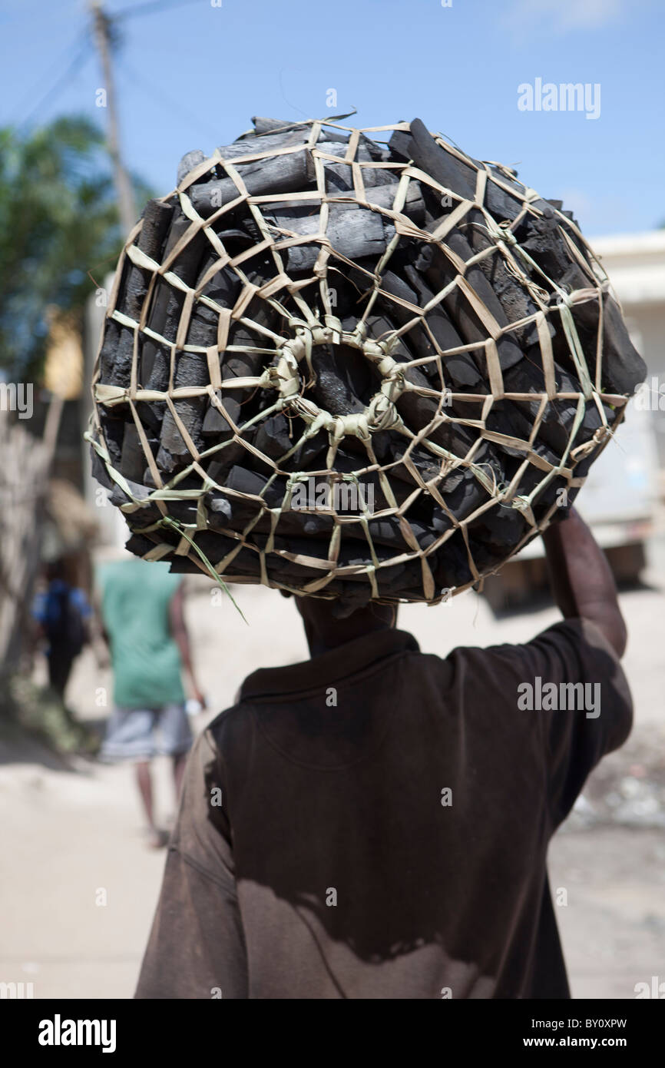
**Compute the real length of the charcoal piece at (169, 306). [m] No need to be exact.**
0.2 metres.

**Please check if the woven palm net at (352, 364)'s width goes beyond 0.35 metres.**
Yes.

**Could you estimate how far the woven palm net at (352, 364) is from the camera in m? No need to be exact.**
1.9 metres.

